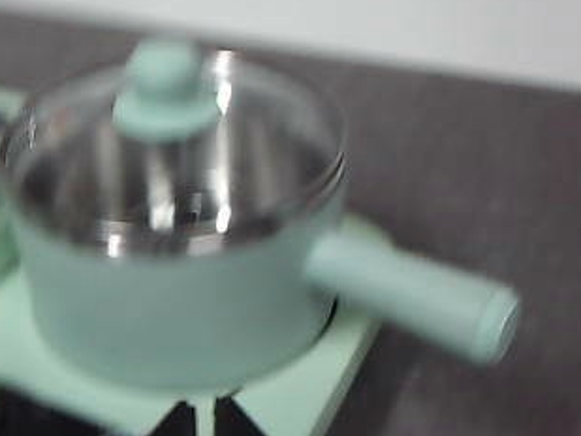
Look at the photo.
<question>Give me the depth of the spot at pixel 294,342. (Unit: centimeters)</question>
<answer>38.2</answer>
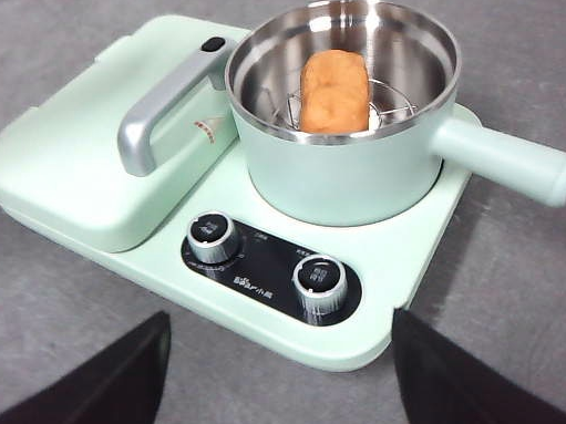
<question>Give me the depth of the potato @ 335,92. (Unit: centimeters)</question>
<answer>32.1</answer>
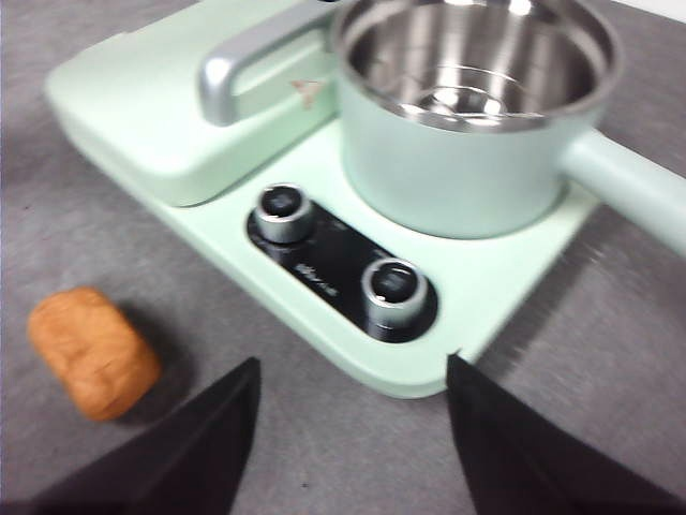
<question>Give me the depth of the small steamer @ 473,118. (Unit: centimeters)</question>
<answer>22.7</answer>
